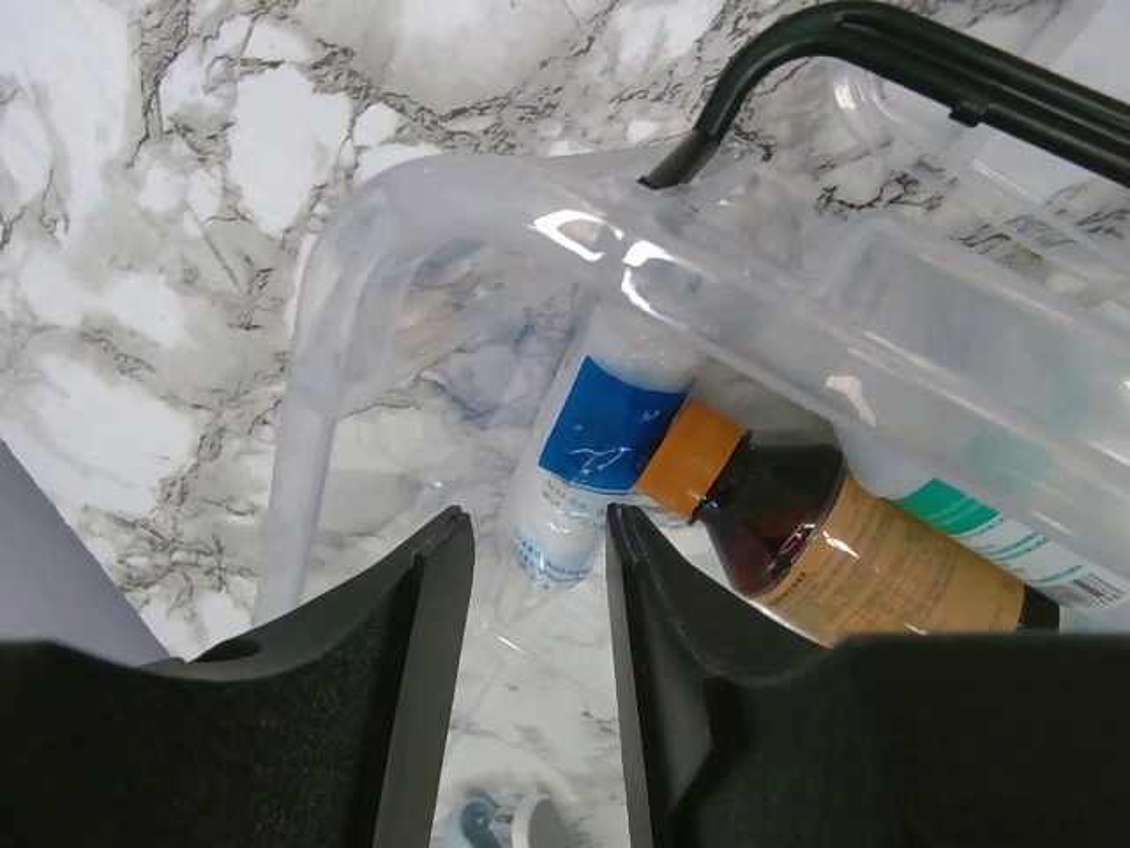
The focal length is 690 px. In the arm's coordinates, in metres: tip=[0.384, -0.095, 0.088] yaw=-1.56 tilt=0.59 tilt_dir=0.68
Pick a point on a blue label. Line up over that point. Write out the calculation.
Blue label: at (592, 444)
Going straight down, the gripper lands at: (593, 455)
Gap right in the picture ≈ 0.000 m
Gap up in the picture ≈ 0.003 m
Picture right, in the arm's axes = (cos(yaw), sin(yaw)) = (cos(-1.56), sin(-1.56)) = (0.011, -1.000)
Picture up, in the arm's axes = (-sin(yaw), cos(yaw)) = (1.000, 0.011)
Move = gap right × picture right + gap up × picture up = 0.000 × (0.011, -1.000) + 0.003 × (1.000, 0.011) = (0.003, 0.000) m
Goal = tip + move = (0.384, -0.095) + (0.003, 0.000) = (0.387, -0.095) m
Distance to move = √(0.003² + 0.000²) = 0.003 m
Lined up already (within 0.02 m)? 0.003 < 0.02, so yes
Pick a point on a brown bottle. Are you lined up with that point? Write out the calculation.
Brown bottle: at (848, 550)
Going straight down, the gripper lands at: (593, 455)
Gap right in the picture ≈ 0.064 m
Gap up in the picture ≈ -0.011 m
Picture right, in the arm's axes = (cos(yaw), sin(yaw)) = (cos(-1.56), sin(-1.56)) = (0.011, -1.000)
Picture up, in the arm's axes = (-sin(yaw), cos(yaw)) = (1.000, 0.011)
Move = gap right × picture right + gap up × picture up = 0.064 × (0.011, -1.000) + (-0.011) × (1.000, 0.011) = (-0.010, -0.064) m
Goal = tip + move = (0.384, -0.095) + (-0.010, -0.064) = (0.374, -0.159) m
Distance to move = √((-0.010)² + (-0.064)²) = 0.065 m
Lined up (within 0.02 m)? 0.065 ≥ 0.02, so no
